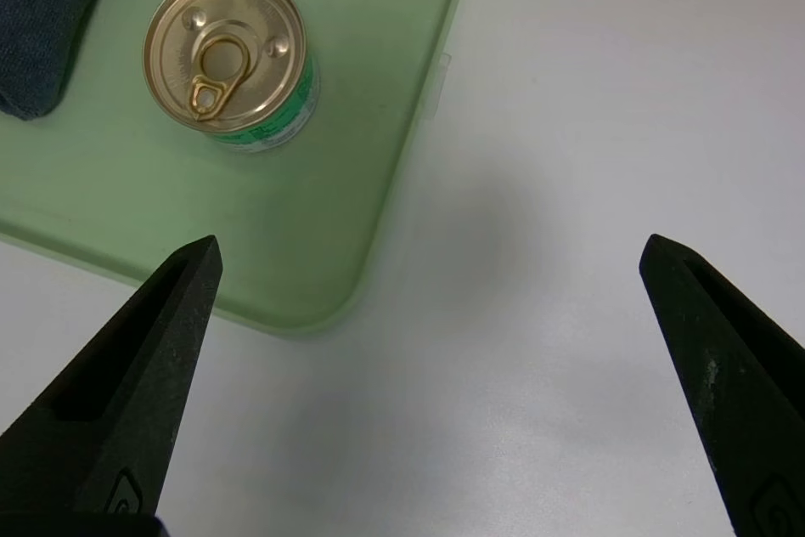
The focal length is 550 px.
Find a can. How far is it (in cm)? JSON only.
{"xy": [227, 59], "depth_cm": 21.5}
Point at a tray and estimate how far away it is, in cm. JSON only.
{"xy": [99, 185], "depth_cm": 25.3}
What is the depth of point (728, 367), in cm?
8.6
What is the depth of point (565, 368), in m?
0.230
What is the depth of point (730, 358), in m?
0.085
